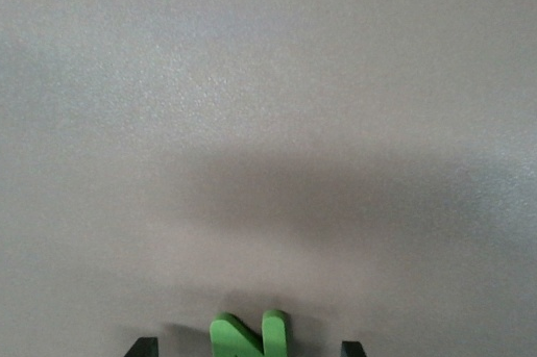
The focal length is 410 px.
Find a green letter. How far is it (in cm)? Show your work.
Pixel: (235, 345)
Opposite edges: (213, 354), (286, 349)
Size in pixels = √((286 − 213)² + (354 − 349)²) = 73 px
Real size ≈ 2.9 cm
Distance = focal length × real size ÷ size in pixels = 410 × 2.9 ÷ 73 = 16.3 cm
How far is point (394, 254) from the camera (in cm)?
15.7
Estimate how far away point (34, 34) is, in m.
0.15
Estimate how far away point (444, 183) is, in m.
0.15
